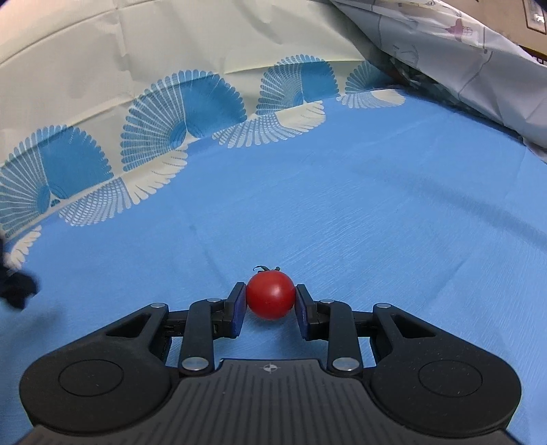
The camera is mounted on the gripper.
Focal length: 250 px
Find the distance between pixel 462,299 and the camera.
[A] 6.6 cm
[B] 27.6 cm
[C] 13.5 cm
C
Pick the nearer of pixel 238,142 and pixel 314,175.
[A] pixel 238,142
[B] pixel 314,175
B
What distance separates pixel 231,201 from the camera?
[A] 27.8 cm
[B] 43.1 cm
A
